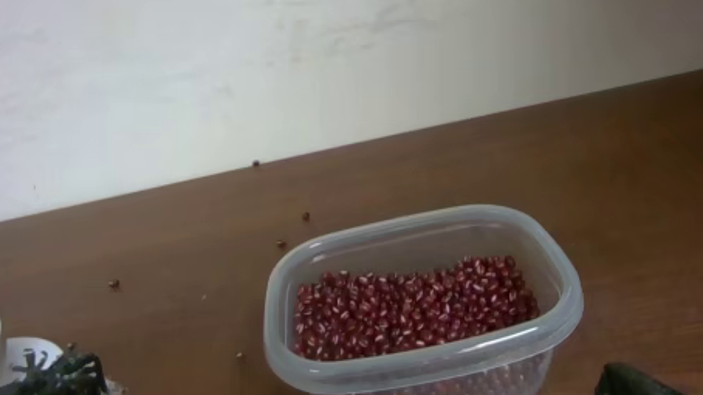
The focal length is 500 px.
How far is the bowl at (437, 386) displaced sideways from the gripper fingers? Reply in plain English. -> Seen from the wrist camera, the bowl at (437, 386) is offset from the fingertips by 39 mm right.
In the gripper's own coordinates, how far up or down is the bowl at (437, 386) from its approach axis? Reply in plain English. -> The up/down move of the end effector in its own frame that lines it up with the bowl at (437, 386) is 111 mm down.
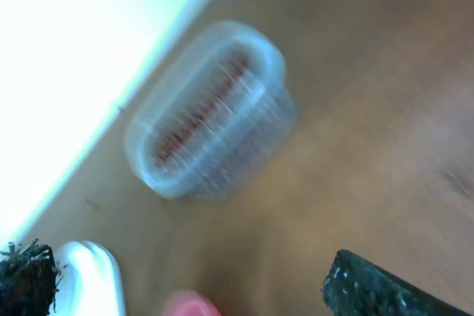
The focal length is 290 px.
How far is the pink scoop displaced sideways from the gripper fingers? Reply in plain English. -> Seen from the wrist camera, the pink scoop is offset from the fingertips by 7 mm left.
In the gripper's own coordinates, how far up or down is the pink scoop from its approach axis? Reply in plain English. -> The up/down move of the end effector in its own frame that lines it up with the pink scoop is 128 mm down.
